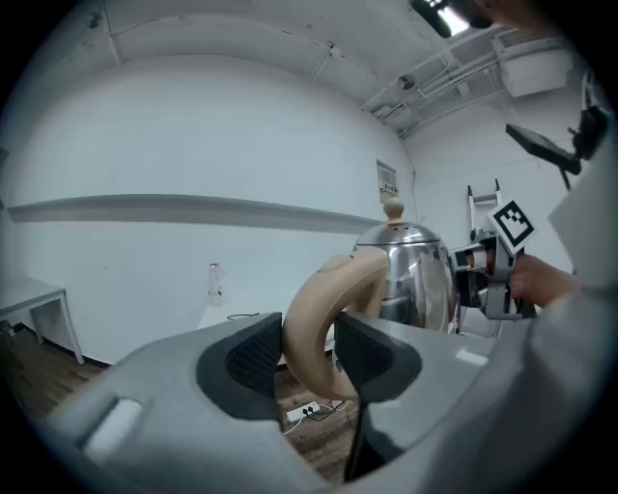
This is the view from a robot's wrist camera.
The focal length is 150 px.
(1) Give me the range from the camera to the spot at pixel 344,198.
Solution: 48.2 inches.
(2) For the spot at pixel 355,211 and the spot at pixel 318,344, whose distance to the camera is larger?
Solution: The spot at pixel 355,211.
(3) Range to the spot at pixel 187,285?
Solution: 31.8 inches.
(4) Is distance camera to the spot at pixel 323,276 smaller than 2.9 inches? True or false?
Solution: False.
